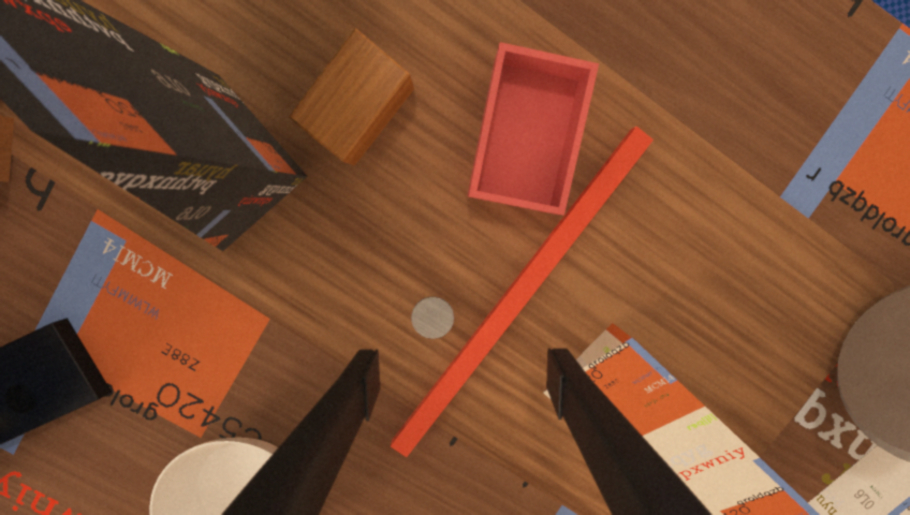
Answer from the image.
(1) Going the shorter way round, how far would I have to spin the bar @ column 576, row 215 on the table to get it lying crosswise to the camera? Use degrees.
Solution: 53
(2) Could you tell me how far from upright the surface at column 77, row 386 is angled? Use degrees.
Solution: 90
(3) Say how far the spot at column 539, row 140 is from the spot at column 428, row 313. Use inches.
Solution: 4
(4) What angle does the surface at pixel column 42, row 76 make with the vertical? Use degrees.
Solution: 0
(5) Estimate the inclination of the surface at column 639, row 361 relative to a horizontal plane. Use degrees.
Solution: 25
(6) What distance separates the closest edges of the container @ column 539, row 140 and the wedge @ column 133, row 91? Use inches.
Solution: 3
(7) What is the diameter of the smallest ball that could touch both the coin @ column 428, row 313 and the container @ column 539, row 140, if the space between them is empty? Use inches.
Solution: 2
